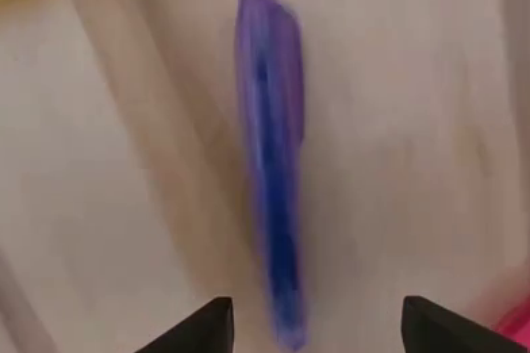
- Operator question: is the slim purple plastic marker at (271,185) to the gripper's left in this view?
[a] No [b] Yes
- b
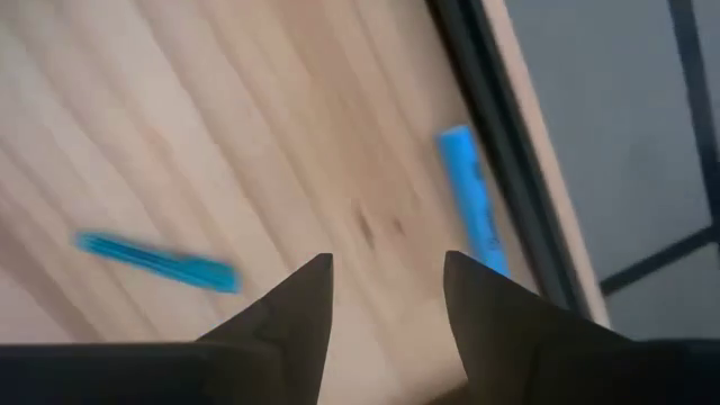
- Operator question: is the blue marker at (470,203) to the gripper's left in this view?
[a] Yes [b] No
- b
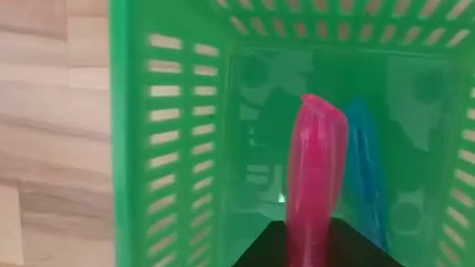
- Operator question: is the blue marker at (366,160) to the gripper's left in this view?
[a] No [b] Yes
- a
